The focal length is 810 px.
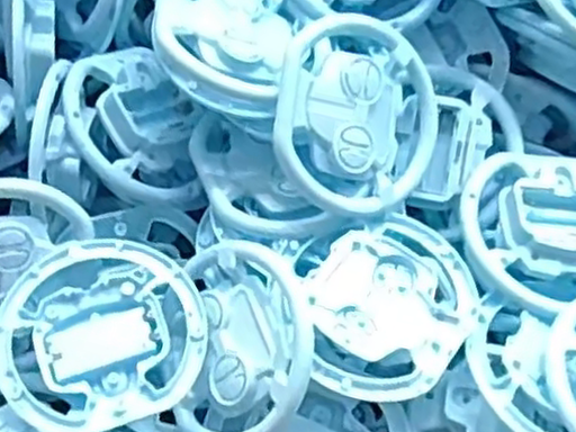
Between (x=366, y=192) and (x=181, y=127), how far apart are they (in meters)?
0.111

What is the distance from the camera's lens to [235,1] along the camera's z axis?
0.448 meters

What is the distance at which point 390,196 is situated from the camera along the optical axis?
0.438m

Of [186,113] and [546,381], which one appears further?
[186,113]

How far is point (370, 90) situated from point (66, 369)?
0.214 metres

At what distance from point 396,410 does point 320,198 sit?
116 mm

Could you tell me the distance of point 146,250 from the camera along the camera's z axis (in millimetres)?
431

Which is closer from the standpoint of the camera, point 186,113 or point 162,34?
point 162,34

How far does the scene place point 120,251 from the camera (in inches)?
16.99

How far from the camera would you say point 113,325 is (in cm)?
41.6

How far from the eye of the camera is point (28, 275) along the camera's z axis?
41.7 centimetres

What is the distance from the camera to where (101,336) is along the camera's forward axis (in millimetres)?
413

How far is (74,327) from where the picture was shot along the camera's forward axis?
16.25 inches

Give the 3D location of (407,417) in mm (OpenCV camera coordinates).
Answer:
(62, 105, 425)

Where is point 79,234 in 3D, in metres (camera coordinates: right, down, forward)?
(-0.115, 0.010, 0.438)

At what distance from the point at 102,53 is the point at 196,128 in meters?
0.074

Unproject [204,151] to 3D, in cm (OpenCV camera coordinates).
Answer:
(-4.7, -3.7, 45.5)

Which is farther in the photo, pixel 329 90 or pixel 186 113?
pixel 186 113

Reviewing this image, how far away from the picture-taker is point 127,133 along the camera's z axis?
0.445 m

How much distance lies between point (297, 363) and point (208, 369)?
0.054 meters

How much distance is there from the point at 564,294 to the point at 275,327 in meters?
0.154
